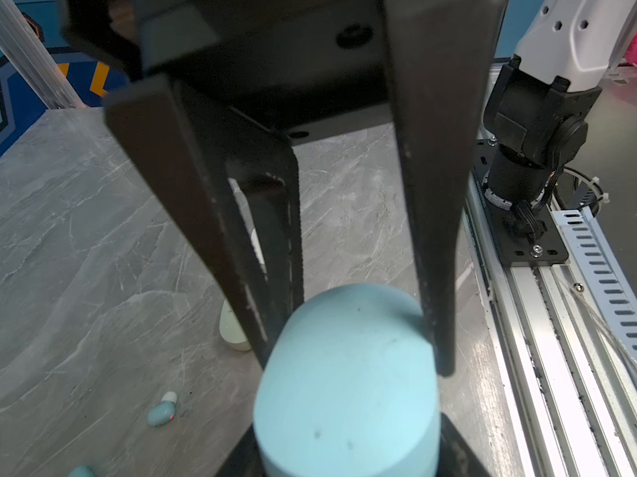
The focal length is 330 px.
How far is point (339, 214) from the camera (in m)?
0.41
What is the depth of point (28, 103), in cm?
60.4
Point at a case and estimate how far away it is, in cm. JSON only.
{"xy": [350, 415], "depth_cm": 6.8}
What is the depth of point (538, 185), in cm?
36.0
